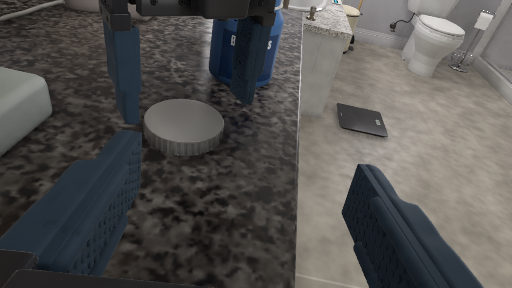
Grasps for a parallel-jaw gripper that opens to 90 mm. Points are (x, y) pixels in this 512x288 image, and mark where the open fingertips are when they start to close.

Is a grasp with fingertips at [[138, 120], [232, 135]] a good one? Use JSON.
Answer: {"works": true}

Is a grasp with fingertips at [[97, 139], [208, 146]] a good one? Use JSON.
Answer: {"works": false, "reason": "finger_hits_object"}

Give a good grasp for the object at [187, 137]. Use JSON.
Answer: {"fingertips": [[132, 126], [233, 132]]}

